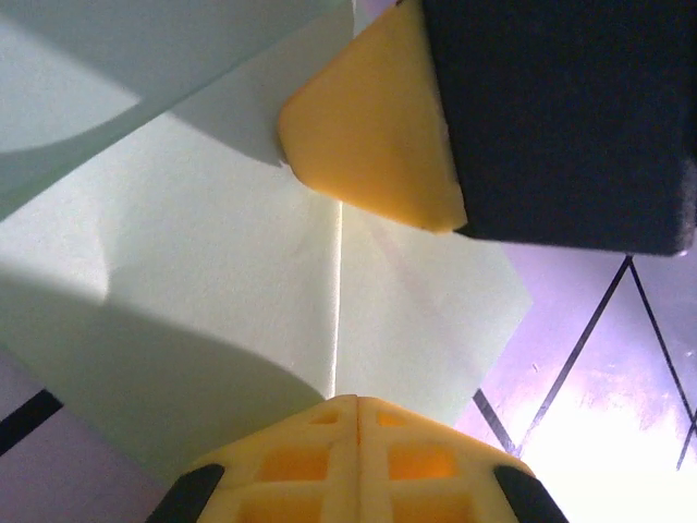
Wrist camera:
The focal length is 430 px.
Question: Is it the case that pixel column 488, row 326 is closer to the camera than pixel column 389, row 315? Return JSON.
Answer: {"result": false}

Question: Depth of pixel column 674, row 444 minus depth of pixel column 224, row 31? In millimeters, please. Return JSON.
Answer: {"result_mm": 112}

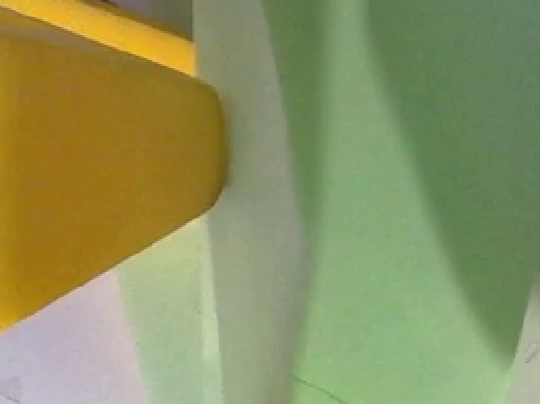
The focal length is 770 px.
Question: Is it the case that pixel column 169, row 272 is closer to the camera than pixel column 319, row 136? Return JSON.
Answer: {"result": false}

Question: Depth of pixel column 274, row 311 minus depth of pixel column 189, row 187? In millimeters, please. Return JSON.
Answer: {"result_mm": 28}

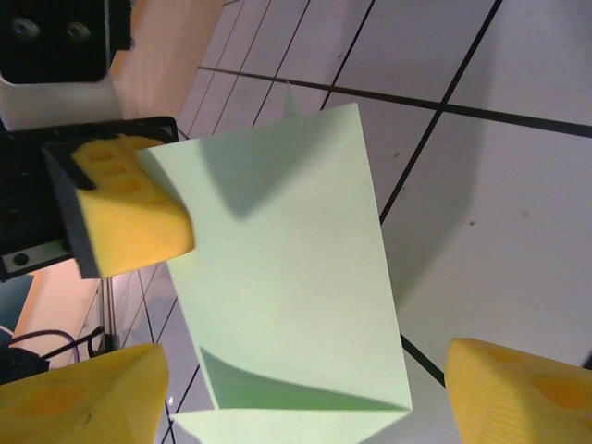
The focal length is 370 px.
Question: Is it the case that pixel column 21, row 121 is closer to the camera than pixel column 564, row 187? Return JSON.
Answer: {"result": false}

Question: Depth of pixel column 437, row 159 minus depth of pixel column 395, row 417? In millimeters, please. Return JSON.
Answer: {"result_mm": 43}

